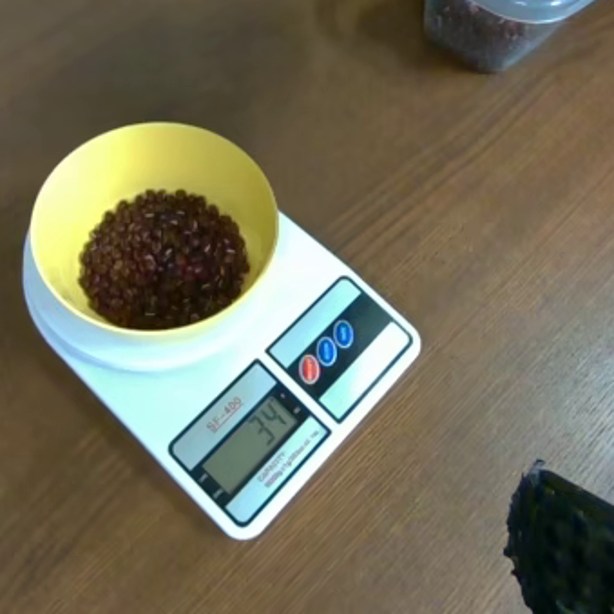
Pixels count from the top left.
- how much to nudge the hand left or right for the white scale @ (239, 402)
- Left 0.3 centimetres.
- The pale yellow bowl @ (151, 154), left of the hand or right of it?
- Left.
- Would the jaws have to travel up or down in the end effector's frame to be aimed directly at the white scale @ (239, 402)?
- Down.
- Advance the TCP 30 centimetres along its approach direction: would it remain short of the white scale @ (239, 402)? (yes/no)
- No.
